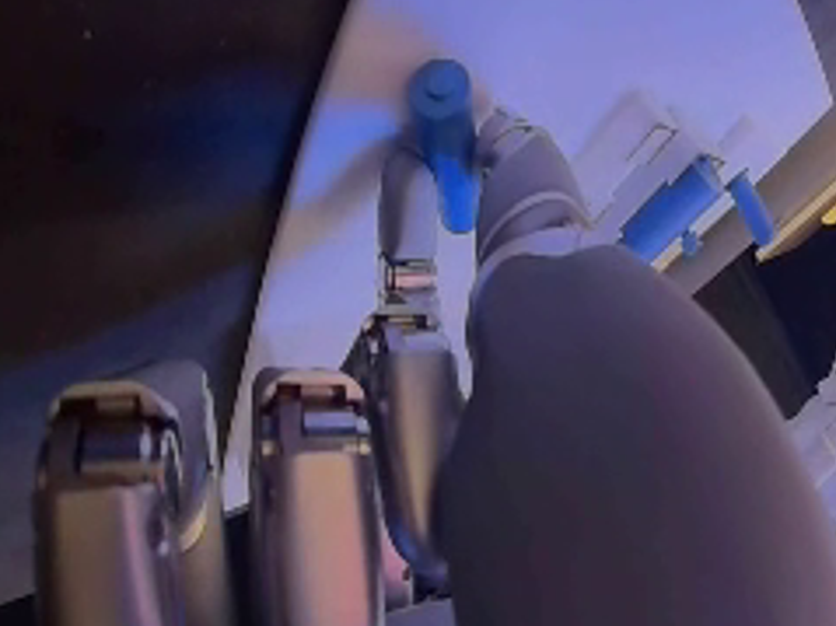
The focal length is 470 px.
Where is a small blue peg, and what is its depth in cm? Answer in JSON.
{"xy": [442, 138], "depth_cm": 11.2}
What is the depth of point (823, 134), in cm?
37.9
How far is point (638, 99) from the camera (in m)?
0.159
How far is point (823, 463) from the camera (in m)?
0.312
